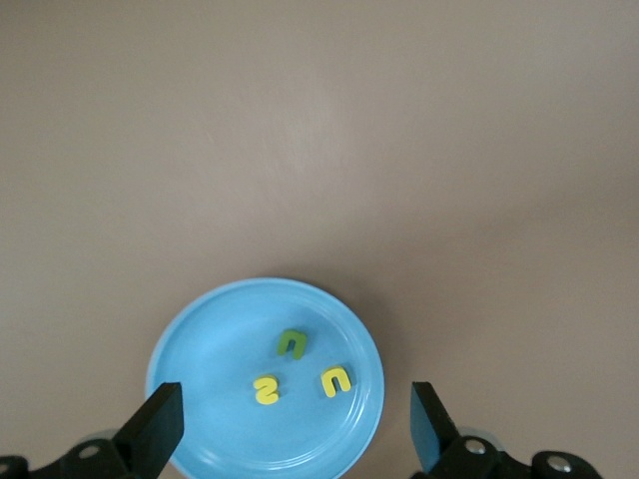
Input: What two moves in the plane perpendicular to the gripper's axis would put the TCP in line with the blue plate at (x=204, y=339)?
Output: 9.3 cm to the left, then 3.6 cm down
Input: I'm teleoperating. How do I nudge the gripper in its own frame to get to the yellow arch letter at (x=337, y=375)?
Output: 2.4 cm to the right, then 7.0 cm down, then 17.3 cm forward
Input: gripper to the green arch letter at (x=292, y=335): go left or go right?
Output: left
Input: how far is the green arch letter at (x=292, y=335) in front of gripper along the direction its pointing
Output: 17.2 cm
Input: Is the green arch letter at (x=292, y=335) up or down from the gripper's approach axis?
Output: down
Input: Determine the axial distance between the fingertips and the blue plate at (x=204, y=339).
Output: 16.9 cm
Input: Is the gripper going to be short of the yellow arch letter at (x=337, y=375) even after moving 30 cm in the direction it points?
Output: no
